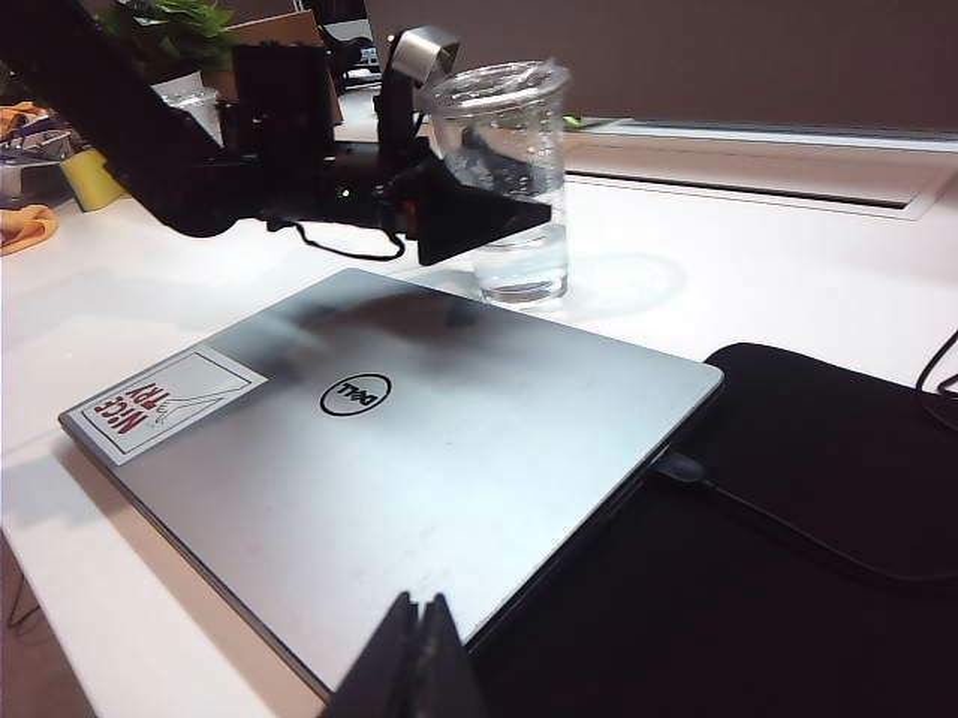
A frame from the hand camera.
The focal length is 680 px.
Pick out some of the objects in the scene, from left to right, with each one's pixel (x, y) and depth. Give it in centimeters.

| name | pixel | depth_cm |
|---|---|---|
| orange cloth | [20, 229] | 84.3 |
| silver Dell laptop | [358, 440] | 33.9 |
| black USB cable | [683, 470] | 29.4 |
| black desk mat | [689, 603] | 24.5 |

